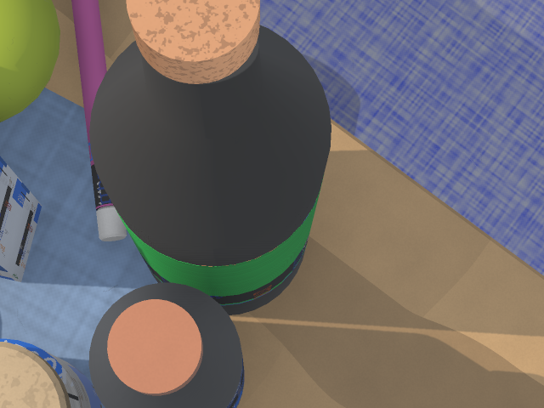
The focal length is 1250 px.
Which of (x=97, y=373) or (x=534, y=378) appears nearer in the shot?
(x=97, y=373)

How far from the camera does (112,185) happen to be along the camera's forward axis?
1.253 feet

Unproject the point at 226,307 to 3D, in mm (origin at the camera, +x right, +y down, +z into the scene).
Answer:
(-19, 44, 535)

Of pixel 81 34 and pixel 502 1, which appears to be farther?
pixel 502 1

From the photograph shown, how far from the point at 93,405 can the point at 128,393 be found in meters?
0.10

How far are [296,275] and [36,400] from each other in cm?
15.4

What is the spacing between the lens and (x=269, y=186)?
1.206 feet

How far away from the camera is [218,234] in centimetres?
37.8

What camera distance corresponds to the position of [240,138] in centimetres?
34.3

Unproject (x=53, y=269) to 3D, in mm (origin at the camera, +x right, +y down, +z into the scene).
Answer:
(-99, 30, 570)

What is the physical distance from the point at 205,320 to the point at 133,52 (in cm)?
10.3

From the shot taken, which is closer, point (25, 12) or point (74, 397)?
point (74, 397)

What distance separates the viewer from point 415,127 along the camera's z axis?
4.291 feet

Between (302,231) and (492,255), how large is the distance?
160 mm

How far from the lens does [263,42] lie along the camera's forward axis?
363 millimetres

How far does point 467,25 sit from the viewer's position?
1331mm

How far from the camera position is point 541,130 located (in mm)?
1309
